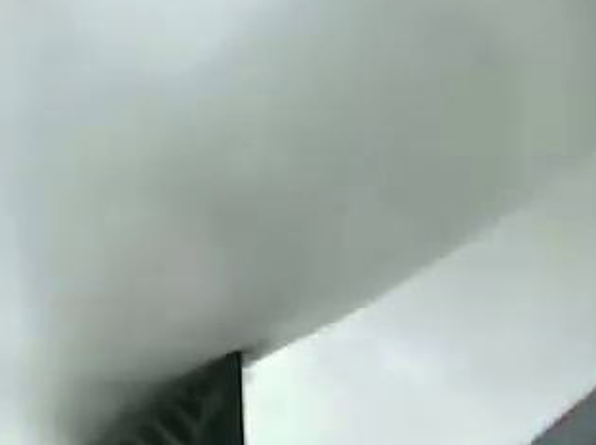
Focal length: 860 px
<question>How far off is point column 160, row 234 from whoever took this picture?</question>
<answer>The range from the camera to point column 160, row 234 is 13.8cm.</answer>
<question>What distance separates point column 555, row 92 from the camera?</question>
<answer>The distance between the lens and point column 555, row 92 is 13.7cm.</answer>
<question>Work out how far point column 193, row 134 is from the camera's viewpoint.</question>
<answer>Measured from the camera, point column 193, row 134 is 13.3cm away.</answer>
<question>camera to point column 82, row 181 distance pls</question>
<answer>The estimated depth of point column 82, row 181 from the camera is 13.6cm.</answer>
